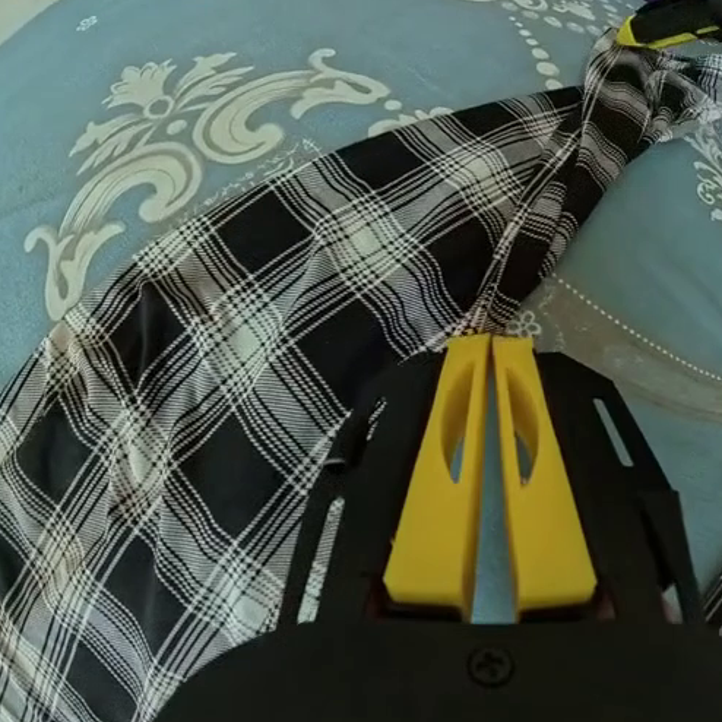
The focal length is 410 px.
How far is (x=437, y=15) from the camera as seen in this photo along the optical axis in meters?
0.320

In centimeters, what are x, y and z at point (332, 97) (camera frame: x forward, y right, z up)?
(29.0, -3.4, 20.4)

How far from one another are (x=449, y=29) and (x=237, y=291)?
319 mm

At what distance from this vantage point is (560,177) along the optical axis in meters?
0.251

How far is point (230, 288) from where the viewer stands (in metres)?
0.237

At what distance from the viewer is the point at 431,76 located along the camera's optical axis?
29.5cm

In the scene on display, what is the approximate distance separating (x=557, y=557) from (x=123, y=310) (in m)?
0.260

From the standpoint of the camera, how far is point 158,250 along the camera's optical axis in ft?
0.832

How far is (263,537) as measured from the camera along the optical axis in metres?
0.206

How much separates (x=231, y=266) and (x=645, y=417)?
26.9cm

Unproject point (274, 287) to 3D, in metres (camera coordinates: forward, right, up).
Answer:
(0.236, -0.051, 0.041)

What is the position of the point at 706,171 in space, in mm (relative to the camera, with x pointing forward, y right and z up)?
(254, 300, 179)

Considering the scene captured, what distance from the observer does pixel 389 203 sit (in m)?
0.249

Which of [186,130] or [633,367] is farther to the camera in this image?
[186,130]

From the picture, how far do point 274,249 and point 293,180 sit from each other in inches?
2.09

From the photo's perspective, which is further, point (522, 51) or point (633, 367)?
point (522, 51)

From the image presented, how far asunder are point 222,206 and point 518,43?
1.034 ft

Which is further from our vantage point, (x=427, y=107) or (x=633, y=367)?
(x=427, y=107)

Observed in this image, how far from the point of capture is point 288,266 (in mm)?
239

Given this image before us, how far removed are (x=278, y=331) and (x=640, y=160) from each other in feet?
1.017

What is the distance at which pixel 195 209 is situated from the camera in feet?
0.877
